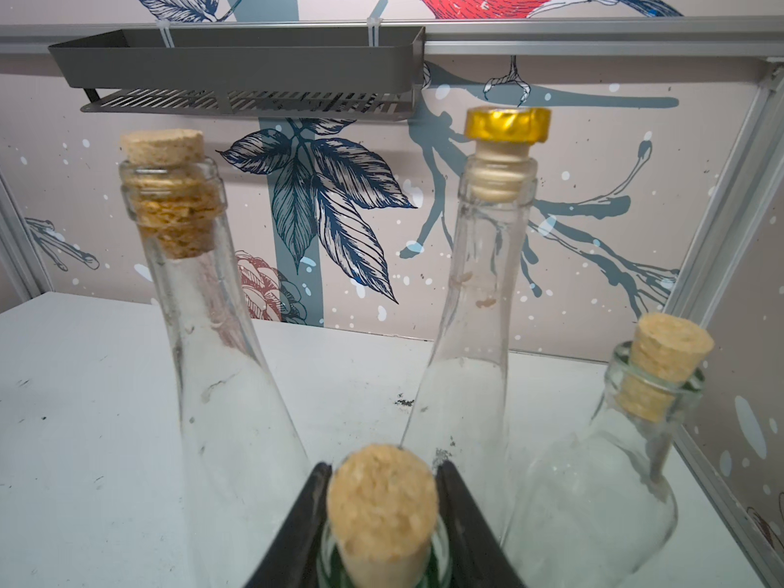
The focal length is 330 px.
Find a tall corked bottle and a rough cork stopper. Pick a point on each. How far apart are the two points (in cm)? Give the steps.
Tall corked bottle: at (456, 427), depth ≈ 16.5 cm
Rough cork stopper: at (384, 562), depth ≈ 6.1 cm
Gap in the image plane ≈ 4.0 cm
Depth gap = 16.5 - 6.1 = 10.4 cm
Total distance = √(gap in the image plane² + depth gap²) = √(4.0² + 10.4²) = 11.1 cm
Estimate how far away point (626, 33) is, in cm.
35.9
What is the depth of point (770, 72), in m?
0.369
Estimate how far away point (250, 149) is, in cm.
53.5
